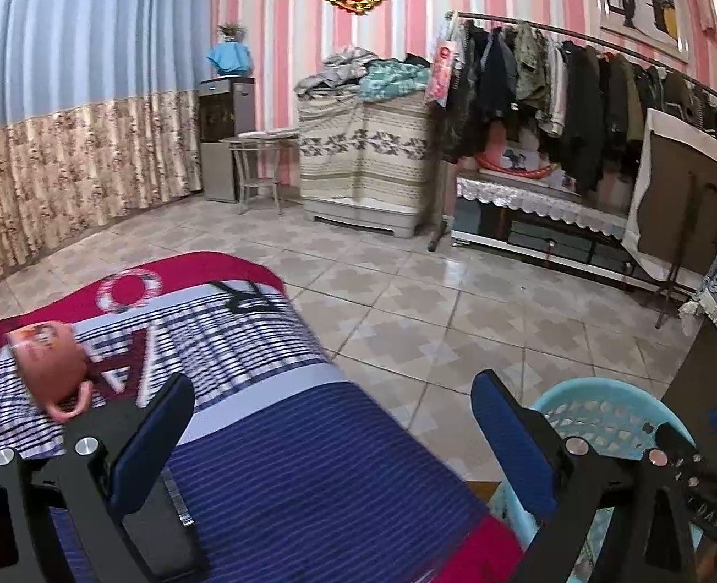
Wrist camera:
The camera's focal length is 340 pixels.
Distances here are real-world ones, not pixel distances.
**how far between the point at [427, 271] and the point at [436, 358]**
approximately 0.62 metres

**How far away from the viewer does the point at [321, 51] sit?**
approximately 1.98 metres

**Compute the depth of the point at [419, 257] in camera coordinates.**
approximately 1.72 metres

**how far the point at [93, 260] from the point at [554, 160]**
approximately 2.79 metres

